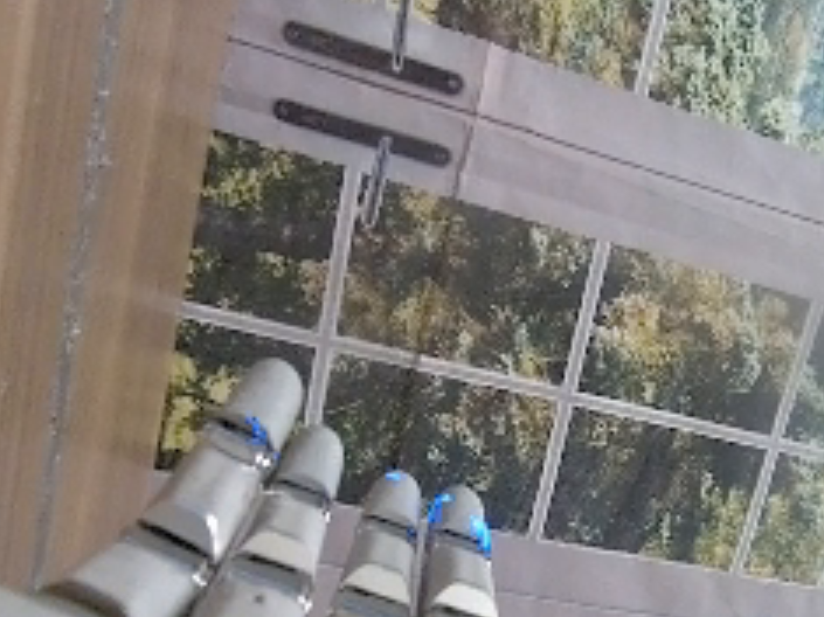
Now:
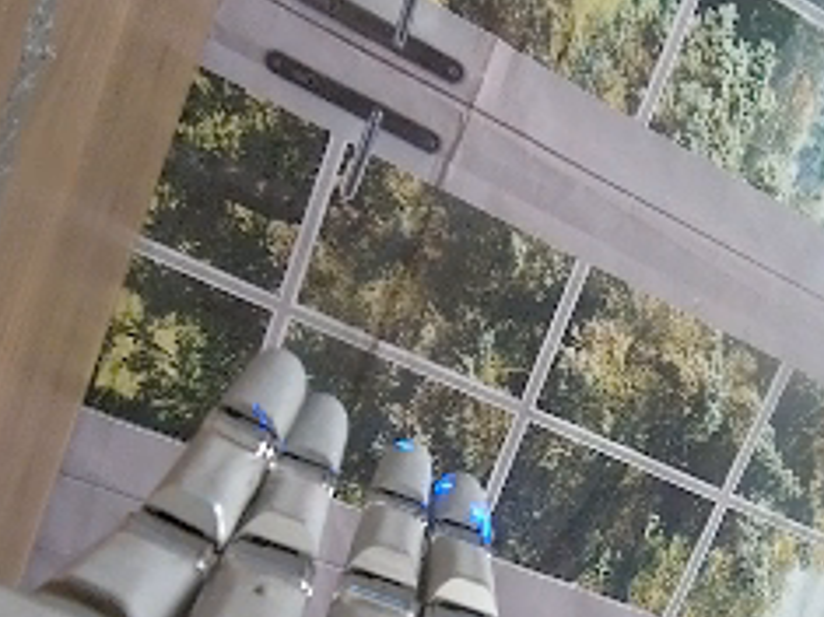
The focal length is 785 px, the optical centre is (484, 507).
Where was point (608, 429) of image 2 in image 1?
[650, 398]
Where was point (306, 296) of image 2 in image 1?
[345, 326]
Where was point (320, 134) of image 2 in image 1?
[335, 170]
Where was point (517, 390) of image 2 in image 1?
[557, 378]
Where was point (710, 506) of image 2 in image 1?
[761, 454]
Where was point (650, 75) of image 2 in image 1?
[642, 46]
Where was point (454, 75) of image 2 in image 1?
[453, 87]
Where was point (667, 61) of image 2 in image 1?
[657, 29]
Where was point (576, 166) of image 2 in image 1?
[583, 150]
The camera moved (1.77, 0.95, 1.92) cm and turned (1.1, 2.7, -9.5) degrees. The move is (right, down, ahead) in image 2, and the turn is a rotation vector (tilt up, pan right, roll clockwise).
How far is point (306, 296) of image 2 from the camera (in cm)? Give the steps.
In image 1: (345, 326)
Lens distortion: small, but non-square pixels can throw off triangulation
Depth by eye ≈ 57.7 cm
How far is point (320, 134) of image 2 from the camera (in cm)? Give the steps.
In image 1: (335, 170)
Lens distortion: small, but non-square pixels can throw off triangulation
Depth by eye ≈ 54.8 cm
